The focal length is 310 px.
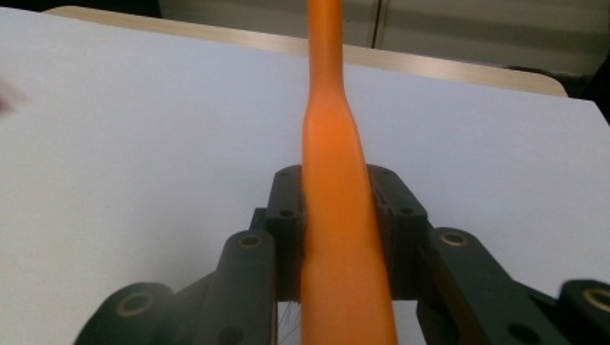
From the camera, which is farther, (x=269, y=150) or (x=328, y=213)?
(x=269, y=150)

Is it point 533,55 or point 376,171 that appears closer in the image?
point 376,171

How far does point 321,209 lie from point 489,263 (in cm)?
4.3

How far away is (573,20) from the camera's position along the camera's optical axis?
103.6 cm

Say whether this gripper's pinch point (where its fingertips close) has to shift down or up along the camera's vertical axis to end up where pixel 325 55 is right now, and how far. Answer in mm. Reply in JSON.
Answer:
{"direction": "up", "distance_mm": 67}

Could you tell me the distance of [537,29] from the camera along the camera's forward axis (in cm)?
109.0

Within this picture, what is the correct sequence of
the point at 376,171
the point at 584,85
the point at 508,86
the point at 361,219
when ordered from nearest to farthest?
the point at 361,219 < the point at 376,171 < the point at 508,86 < the point at 584,85

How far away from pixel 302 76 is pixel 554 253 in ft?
0.828

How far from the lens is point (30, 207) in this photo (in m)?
0.197

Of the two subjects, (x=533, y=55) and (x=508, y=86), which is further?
(x=533, y=55)

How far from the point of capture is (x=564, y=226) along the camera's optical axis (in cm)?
19.0

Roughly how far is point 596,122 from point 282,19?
1.335 metres

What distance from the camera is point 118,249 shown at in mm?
176

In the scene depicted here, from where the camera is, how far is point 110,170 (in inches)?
8.77

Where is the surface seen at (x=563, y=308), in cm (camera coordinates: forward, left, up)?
(5.8, -4.8, -2.5)

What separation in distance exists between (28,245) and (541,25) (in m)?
1.442

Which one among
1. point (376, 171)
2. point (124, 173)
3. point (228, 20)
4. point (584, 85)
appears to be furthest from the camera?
point (228, 20)

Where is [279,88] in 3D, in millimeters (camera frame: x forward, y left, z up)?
(308, 24, 82)

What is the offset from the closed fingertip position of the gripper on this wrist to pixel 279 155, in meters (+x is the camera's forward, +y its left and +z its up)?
(0.123, 0.027, 0.018)

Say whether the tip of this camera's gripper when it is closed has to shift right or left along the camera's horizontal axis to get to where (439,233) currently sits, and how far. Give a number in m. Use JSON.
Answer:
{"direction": "right", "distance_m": 0.023}

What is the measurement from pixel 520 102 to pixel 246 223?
0.897 ft

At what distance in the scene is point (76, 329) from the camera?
0.476 feet

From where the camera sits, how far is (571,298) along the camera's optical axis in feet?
0.185

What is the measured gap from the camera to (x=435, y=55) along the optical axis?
129.2 cm

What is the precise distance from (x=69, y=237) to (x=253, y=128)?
0.144 m

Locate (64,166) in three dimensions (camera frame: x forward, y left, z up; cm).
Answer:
(22.6, 17.5, 0.4)

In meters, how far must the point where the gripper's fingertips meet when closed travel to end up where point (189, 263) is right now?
0.102
